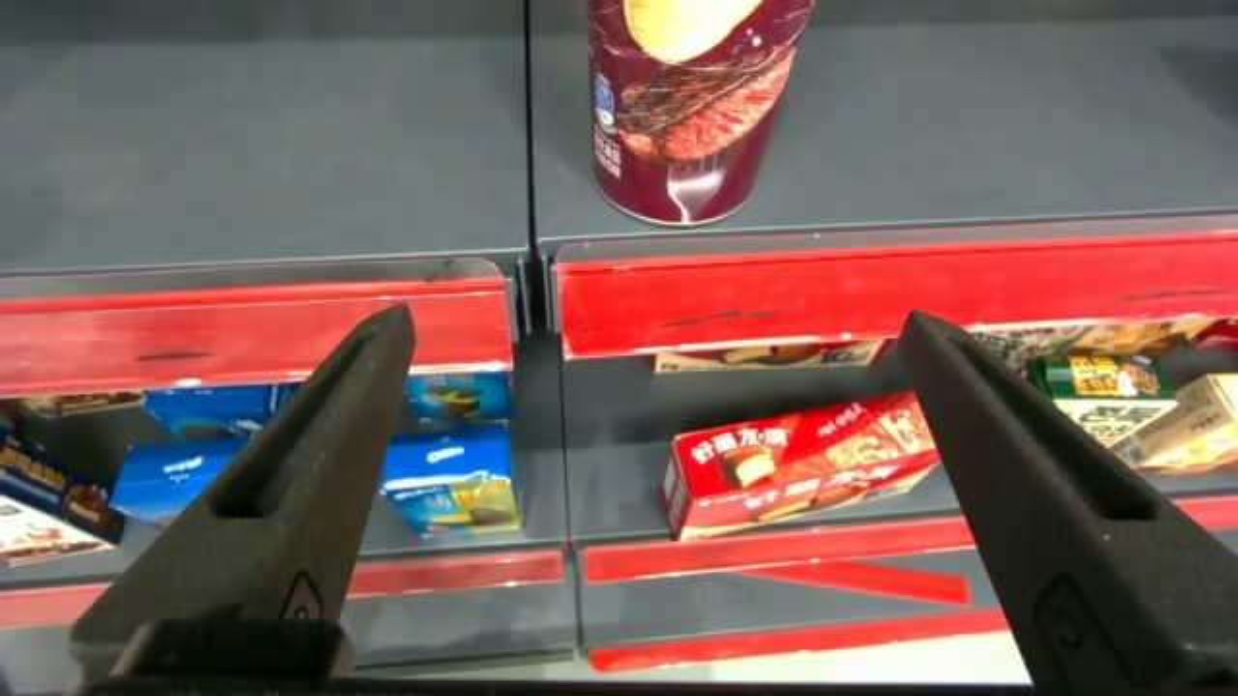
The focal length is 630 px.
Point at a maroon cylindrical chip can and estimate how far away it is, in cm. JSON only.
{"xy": [689, 57], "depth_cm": 19.7}
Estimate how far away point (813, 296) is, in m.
0.277
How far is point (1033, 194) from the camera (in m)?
0.271
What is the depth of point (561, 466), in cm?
65.2
